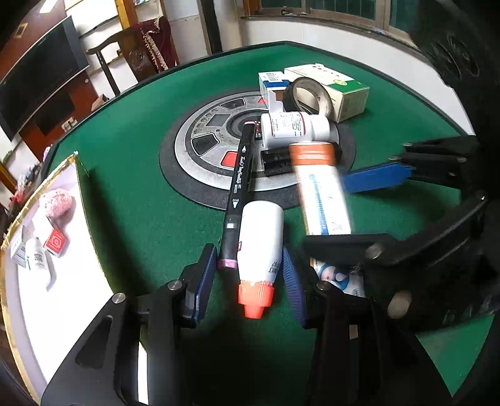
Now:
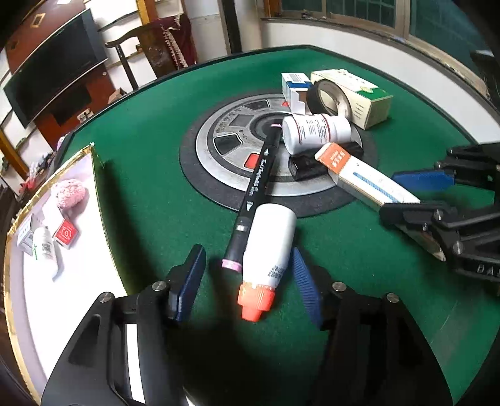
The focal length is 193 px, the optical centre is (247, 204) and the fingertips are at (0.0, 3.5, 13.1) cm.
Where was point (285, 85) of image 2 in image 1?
[262, 85]
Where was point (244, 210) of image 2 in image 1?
[231, 208]
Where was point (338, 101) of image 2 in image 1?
[319, 97]
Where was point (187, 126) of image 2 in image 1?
[166, 129]
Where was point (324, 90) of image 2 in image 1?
[304, 87]
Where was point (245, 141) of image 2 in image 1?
[221, 139]
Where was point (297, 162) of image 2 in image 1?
[265, 157]
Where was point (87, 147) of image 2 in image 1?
[71, 156]
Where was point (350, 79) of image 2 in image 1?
[324, 73]
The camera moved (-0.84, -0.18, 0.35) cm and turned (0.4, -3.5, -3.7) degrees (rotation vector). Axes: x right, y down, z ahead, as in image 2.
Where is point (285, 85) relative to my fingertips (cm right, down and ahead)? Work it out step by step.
Same point in image 1: (262, 85)
Lens distortion: too large to triangulate
Depth ≈ 21.6 cm
Right of the camera ≈ 5.1 cm
Down from the camera ≈ -15.7 cm
Offset = (right, down, depth) − fingertips = (5.1, -15.7, 21.6) − (0.0, 3.5, 13.1) = (5.1, -19.2, 8.5) cm
Would closing now pinch that exact spot? no
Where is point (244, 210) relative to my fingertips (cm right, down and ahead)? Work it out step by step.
Same point in image 1: (231, 208)
Lens distortion: small
Without the rotation = (231, 208) rotated by (-0.4, 3.5, 3.7) degrees = (243, 209)
Shift in x = 243 − 244 = -1 px, too small to triangulate
Depth ≈ 13.8 cm
Right of the camera = (x − centre x) × depth / focal length = (244 − 247) × 13.8 / 193 = -0.2 cm
Down from the camera = (y − centre y) × depth / focal length = (210 − 204) × 13.8 / 193 = 0.4 cm
Offset = (right, down, depth) − fingertips = (-0.2, 0.4, 13.8) − (0.0, 3.5, 13.1) = (-0.2, -3.1, 0.7) cm
Would closing now pinch that exact spot? no
